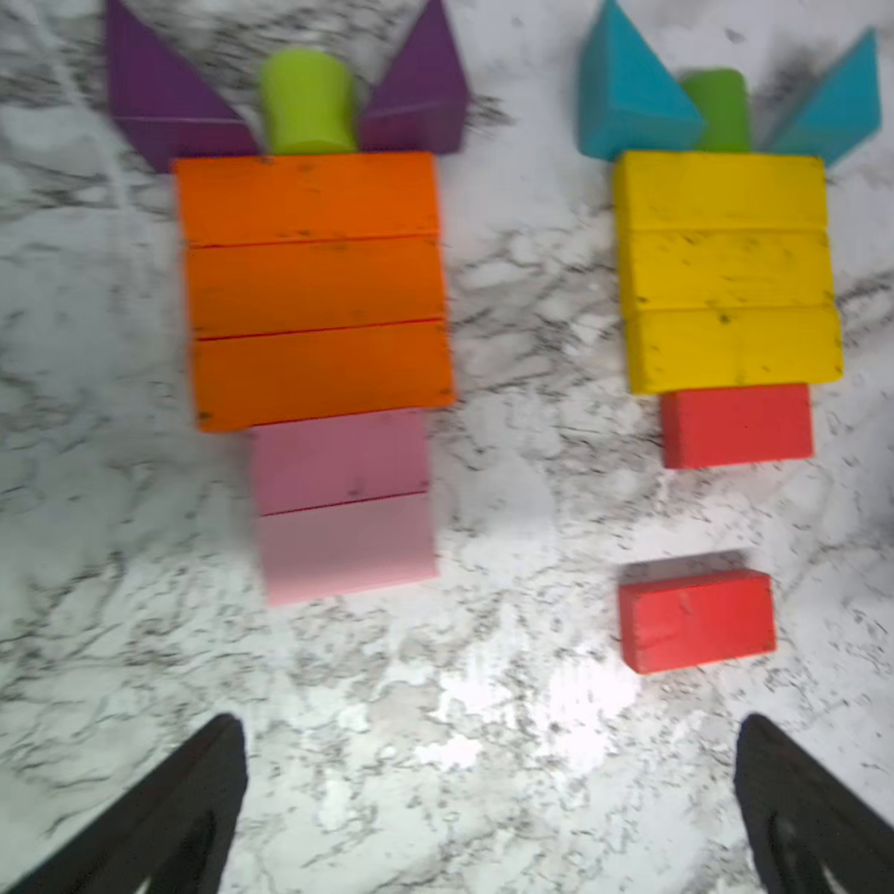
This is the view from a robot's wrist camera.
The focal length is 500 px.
Of the red block at column 690, row 622 and the purple triangle at column 412, row 119, which do my fingertips lie closer to?
Answer:
The red block
